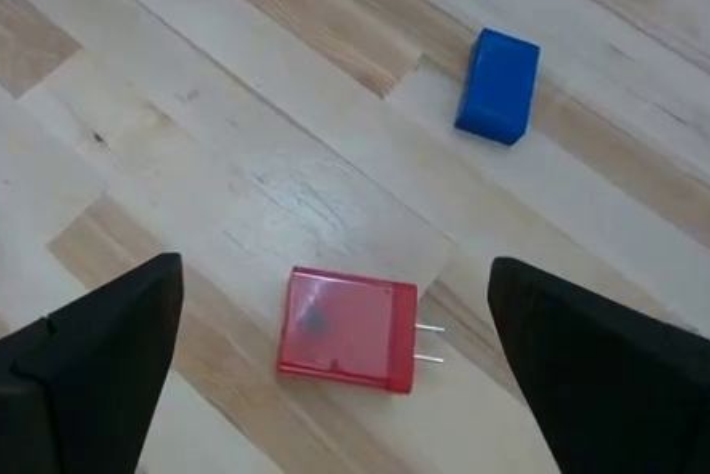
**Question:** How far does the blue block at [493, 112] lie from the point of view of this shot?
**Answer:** I'd estimate 28 centimeters.

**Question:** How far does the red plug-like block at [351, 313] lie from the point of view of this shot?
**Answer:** I'd estimate 22 centimeters.

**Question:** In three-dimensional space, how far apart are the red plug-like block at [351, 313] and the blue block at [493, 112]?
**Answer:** I'd say 14 centimeters.

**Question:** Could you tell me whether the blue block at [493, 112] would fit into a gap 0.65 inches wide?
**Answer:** Nope.

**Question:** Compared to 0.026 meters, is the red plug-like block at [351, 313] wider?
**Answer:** Yep.

